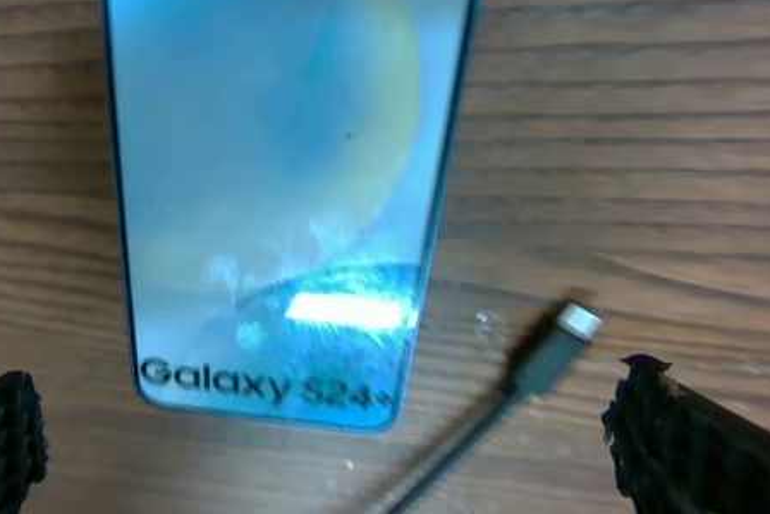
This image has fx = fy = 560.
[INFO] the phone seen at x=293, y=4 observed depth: 0.106 meters
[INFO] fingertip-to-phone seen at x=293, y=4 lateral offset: Left by 0.003 meters
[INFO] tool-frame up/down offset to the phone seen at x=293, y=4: Up by 0.060 meters
